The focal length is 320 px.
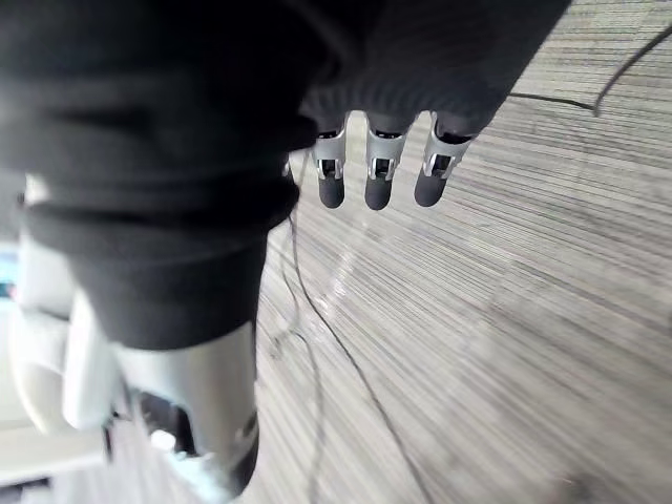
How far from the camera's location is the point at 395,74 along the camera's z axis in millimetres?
71

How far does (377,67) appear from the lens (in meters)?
0.069

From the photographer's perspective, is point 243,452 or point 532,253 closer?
point 243,452

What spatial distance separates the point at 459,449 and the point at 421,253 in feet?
1.172

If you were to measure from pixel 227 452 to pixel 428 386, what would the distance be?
57.7cm

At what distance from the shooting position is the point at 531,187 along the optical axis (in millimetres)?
528

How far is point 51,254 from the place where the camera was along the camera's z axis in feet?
0.285

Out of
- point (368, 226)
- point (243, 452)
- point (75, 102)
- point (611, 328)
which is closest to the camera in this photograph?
point (75, 102)

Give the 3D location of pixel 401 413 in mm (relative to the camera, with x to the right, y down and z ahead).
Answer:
(146, 295, 632)

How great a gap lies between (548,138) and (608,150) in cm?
8.5

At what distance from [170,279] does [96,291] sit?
0.049 feet

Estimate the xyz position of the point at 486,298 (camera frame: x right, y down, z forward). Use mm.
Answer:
(274, 59, 550)

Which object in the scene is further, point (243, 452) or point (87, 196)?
point (243, 452)

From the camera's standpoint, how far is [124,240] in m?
0.053

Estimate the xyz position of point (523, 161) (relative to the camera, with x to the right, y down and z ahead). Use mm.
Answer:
(332, -176, 541)

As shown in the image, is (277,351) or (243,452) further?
(277,351)

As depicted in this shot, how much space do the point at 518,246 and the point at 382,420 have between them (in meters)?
0.429

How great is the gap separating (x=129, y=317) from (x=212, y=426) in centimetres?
4.3

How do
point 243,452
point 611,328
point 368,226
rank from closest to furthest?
point 243,452, point 611,328, point 368,226

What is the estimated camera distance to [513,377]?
1.664ft

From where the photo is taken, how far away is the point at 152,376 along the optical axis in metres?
0.070

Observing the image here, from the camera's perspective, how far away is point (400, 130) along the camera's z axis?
0.128 m

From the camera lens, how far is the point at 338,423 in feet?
2.428
